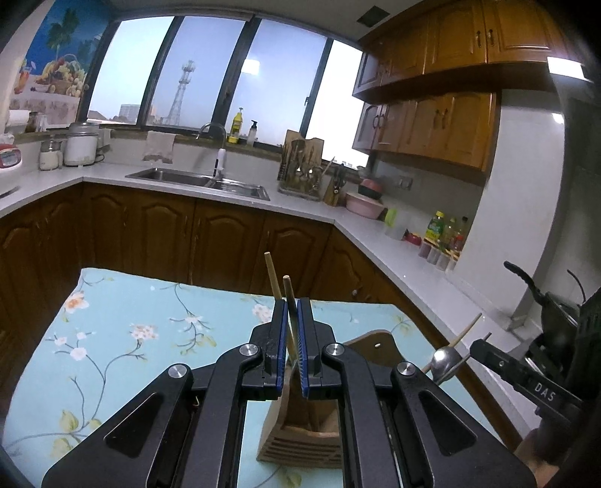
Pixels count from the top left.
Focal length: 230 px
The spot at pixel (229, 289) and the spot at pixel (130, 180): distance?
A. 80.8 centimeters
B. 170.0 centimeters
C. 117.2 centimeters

A. 80.8 centimeters

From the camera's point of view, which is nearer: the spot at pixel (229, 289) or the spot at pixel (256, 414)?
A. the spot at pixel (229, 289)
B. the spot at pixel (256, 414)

B. the spot at pixel (256, 414)

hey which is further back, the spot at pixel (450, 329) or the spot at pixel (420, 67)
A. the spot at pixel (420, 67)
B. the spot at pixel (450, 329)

A. the spot at pixel (420, 67)

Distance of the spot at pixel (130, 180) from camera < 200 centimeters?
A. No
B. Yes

B. Yes

